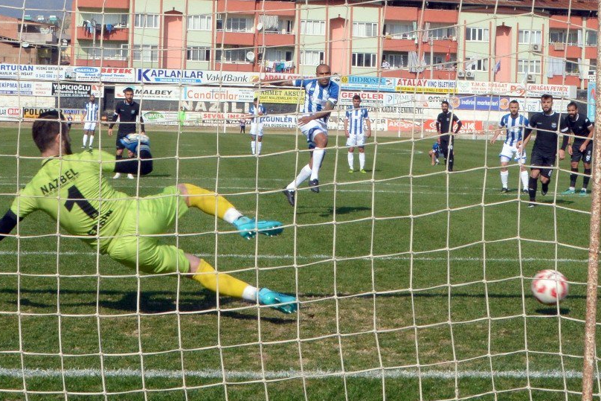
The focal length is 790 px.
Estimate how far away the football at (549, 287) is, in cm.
579.7
